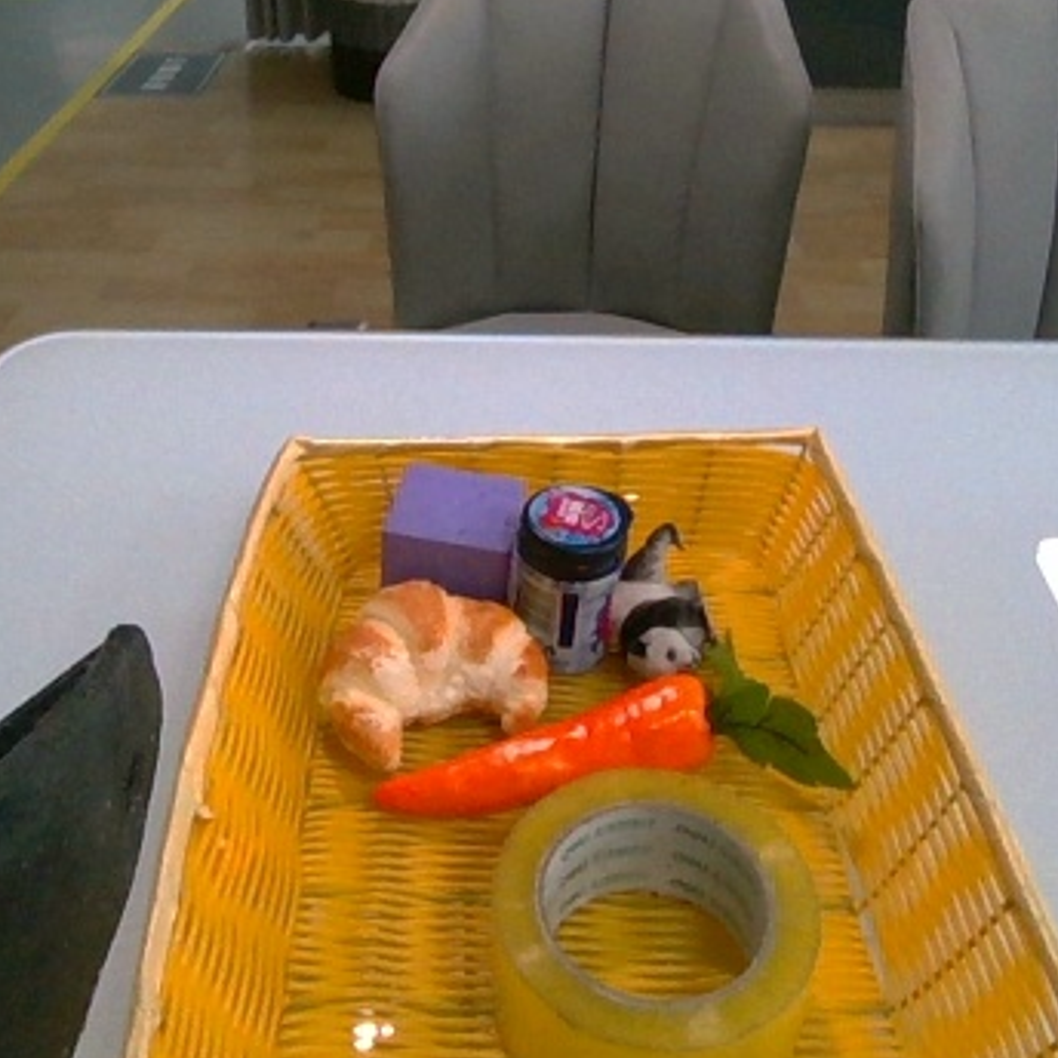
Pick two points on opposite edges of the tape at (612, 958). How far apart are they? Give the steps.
Physical size ≈ 10.0 cm
Opposite edges: (496, 958), (816, 958)
Size in pixels = 816 − 496 = 320 px
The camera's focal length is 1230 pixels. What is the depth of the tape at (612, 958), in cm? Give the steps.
Distance = focal length × physical size ÷ size in pixels = 1230 × 10.0 ÷ 320 = 38.4 cm
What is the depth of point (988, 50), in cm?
112.0
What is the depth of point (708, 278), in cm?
129.7
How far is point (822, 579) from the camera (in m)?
0.565
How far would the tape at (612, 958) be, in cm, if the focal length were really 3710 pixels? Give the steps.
Distance = focal length × physical size ÷ size in pixels = 3710 × 10.0 ÷ 320 = 115.9 cm
